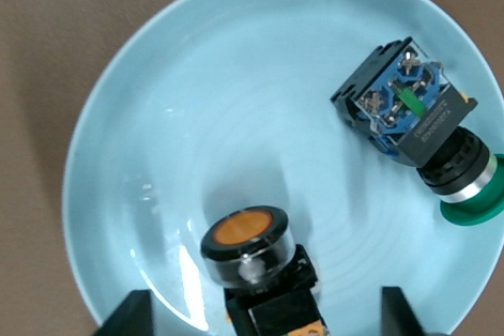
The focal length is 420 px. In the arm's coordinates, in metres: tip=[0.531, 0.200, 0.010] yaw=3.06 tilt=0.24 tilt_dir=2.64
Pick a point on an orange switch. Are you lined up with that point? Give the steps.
Orange switch: pixel (265, 292)
Spot straight below the gripper: (269, 299)
Offset right in the image: about -0.002 m
Offset up in the image: about 0.006 m
Image right, in the arm's axes = (cos(yaw), sin(yaw)) = (cos(3.06), sin(3.06)) = (-0.997, 0.082)
Image up, in the arm's axes = (-sin(yaw), cos(yaw)) = (-0.082, -0.997)
Move = offset right * image right + offset up * image up = -0.002 * (-0.997, 0.082) + 0.006 * (-0.082, -0.997) = (0.002, -0.006) m
Goal = tip + move = (0.531, 0.200) + (0.002, -0.006) = (0.533, 0.194) m
Distance to move = sqrt(0.002^2 + (-0.006)^2) = 0.006 m
Lined up (within 0.02 m)? 0.006 < 0.02, so yes
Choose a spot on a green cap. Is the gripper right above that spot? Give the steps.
Green cap: pixel (485, 195)
Spot straight below the gripper: (269, 299)
Offset right in the image: about 0.090 m
Offset up in the image: about 0.036 m
Image right, in the arm's axes = (cos(yaw), sin(yaw)) = (cos(3.06), sin(3.06)) = (-0.997, 0.082)
Image up, in the arm's axes = (-sin(yaw), cos(yaw)) = (-0.082, -0.997)
Move = offset right * image right + offset up * image up = 0.090 * (-0.997, 0.082) + 0.036 * (-0.082, -0.997) = (-0.093, -0.029) m
Goal = tip + move = (0.531, 0.200) + (-0.093, -0.029) = (0.438, 0.171) m
Distance to move = sqrt((-0.093)^2 + (-0.029)^2) = 0.097 m
Lined up (within 0.02 m)? 0.097 >= 0.02, so no
